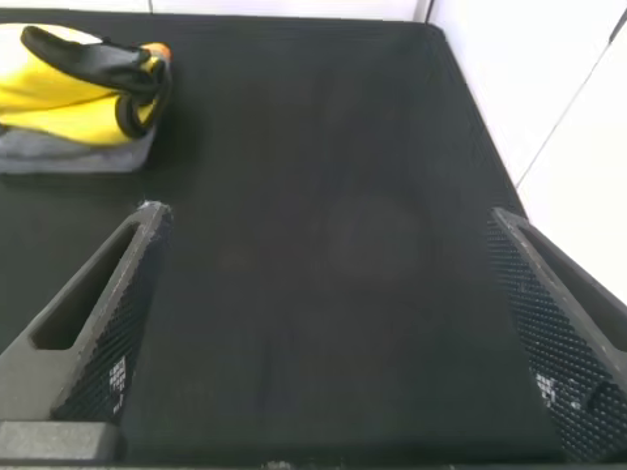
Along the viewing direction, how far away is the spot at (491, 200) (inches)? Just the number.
16.7
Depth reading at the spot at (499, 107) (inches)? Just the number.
18.7
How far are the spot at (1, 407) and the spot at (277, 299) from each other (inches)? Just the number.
10.7
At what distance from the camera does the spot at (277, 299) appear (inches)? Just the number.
13.1
